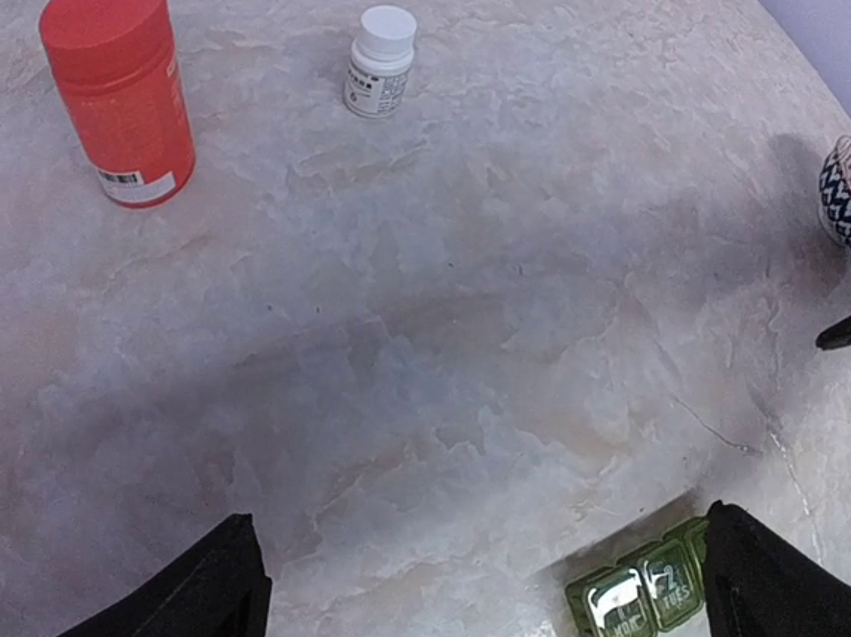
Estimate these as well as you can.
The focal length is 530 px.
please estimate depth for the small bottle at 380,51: 9.4 in
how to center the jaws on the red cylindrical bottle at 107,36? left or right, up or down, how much 4.9 in to the left, then 4.1 in up
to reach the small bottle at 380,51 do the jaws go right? no
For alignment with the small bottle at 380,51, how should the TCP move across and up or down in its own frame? 1.9 in to the left, then 3.4 in up
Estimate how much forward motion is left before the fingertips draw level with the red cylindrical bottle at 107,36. 3.7 in
